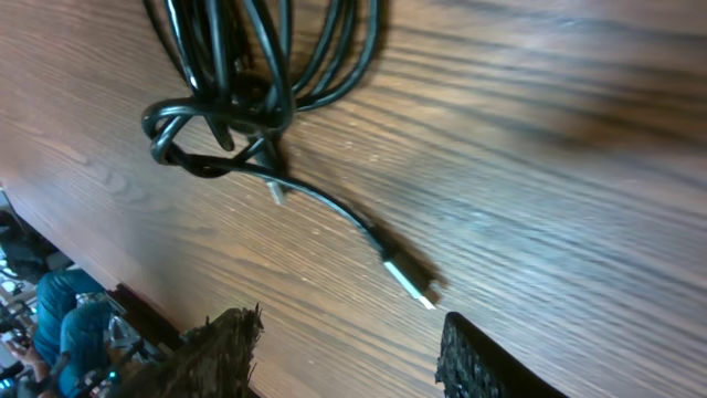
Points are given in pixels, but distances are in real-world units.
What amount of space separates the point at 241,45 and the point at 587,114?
137 mm

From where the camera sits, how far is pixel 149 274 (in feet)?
1.246

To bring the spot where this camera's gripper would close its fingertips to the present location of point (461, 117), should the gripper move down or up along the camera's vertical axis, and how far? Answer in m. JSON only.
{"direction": "up", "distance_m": 0.062}

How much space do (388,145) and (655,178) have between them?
0.272ft

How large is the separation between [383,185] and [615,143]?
80mm

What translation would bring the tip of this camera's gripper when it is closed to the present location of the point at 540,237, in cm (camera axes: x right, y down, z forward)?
(6.6, -2.1, 2.8)

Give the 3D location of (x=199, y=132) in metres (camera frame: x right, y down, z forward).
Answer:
(-0.090, -0.039, 0.212)

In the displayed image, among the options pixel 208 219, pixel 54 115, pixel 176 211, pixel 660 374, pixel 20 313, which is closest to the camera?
pixel 660 374

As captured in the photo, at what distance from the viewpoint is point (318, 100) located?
14.6cm

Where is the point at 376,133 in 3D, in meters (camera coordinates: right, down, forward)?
(0.010, -0.026, 0.142)

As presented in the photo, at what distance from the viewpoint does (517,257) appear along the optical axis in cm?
13.1

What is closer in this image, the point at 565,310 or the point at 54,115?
the point at 565,310

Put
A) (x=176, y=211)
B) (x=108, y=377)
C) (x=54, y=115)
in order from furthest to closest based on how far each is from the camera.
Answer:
(x=108, y=377)
(x=54, y=115)
(x=176, y=211)

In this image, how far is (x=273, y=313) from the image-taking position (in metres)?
0.260

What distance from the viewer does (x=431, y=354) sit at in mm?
182

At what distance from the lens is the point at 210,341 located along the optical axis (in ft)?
0.235

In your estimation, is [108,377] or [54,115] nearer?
[54,115]

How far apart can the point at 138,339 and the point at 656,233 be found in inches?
18.61

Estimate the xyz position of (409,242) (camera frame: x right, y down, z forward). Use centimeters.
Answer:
(2.6, 2.0, 15.7)

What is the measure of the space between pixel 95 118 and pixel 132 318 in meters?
0.256

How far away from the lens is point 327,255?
19.5 cm

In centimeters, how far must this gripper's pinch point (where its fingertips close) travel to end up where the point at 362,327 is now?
11.7

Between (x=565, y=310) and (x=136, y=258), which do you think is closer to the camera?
(x=565, y=310)

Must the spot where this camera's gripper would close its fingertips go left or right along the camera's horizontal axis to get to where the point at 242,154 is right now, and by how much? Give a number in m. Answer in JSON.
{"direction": "left", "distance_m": 0.051}

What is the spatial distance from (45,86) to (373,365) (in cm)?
36.3

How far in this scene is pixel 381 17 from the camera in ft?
0.394

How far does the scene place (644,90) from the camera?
0.090 metres
